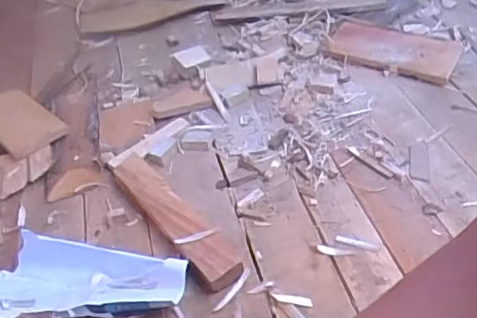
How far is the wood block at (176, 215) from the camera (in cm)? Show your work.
Edge pixels: (128, 157), (232, 283)
True span ≈ 22.7 cm
Span in pixels = √((232 − 128)² + (283 − 157)²) = 163 px
Focal length ≈ 570 px
Distance from the camera = focal length × true span ÷ span in pixels = 570 × 22.7 ÷ 163 = 79.4 cm
